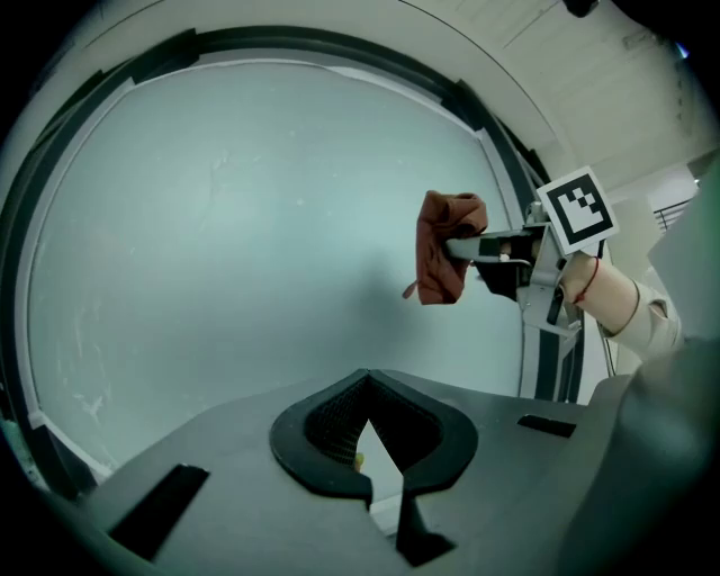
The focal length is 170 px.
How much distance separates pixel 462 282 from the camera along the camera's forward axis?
20.7cm

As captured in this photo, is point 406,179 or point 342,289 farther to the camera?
point 406,179

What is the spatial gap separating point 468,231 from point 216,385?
0.37 meters

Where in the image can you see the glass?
(224, 248)

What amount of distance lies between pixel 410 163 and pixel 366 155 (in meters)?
0.11

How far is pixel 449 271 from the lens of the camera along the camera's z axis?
0.20m

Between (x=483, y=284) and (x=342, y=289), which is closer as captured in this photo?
(x=342, y=289)

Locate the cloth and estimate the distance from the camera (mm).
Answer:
[444, 248], 203 mm

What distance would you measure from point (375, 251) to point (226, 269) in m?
0.22

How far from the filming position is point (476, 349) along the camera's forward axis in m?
0.33

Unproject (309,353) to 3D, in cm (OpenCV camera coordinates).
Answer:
(-7.2, 9.1, 21.9)

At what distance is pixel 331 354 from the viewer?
0.23 m

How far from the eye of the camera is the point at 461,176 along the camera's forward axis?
405mm

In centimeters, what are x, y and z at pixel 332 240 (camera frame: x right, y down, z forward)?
(-4.5, -7.3, 25.1)

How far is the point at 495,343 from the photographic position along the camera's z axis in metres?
0.35

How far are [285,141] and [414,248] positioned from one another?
12.68 inches

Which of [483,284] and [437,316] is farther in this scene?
[483,284]

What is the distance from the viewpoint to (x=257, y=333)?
201 mm

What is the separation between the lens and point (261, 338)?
0.20 metres
